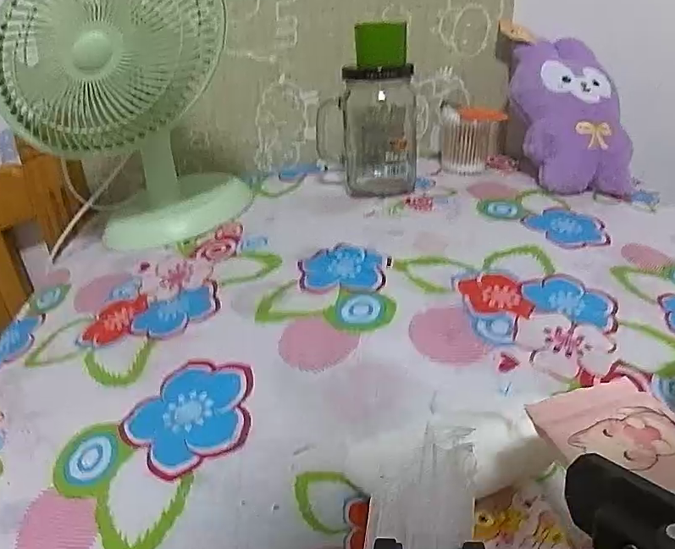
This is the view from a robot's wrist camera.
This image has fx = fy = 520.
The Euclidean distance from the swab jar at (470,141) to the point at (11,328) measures 52.0 cm.
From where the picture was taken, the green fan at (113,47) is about 37.3 cm away.
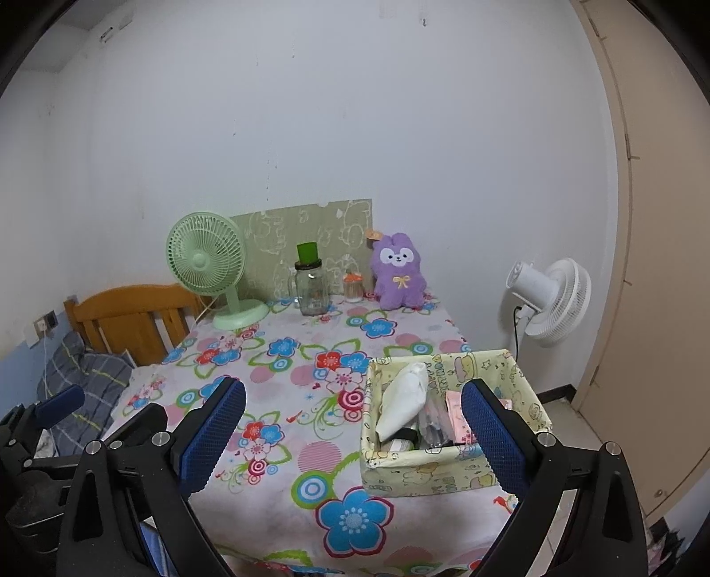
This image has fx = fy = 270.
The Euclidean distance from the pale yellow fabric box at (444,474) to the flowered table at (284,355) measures 41.4 cm.
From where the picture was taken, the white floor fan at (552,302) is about 64.8 cm away.
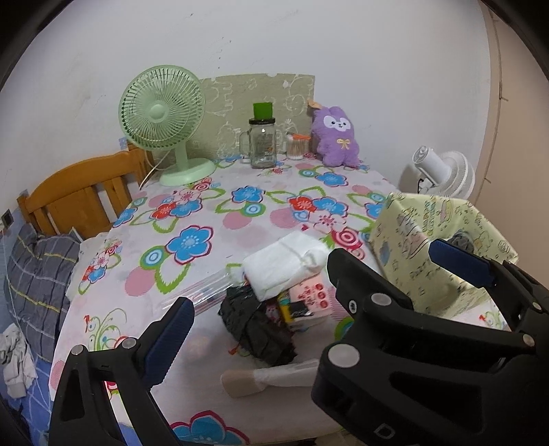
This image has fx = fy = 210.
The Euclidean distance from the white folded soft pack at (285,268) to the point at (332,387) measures 16.6 cm.
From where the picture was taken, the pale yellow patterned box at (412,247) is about 19.6 cm away.
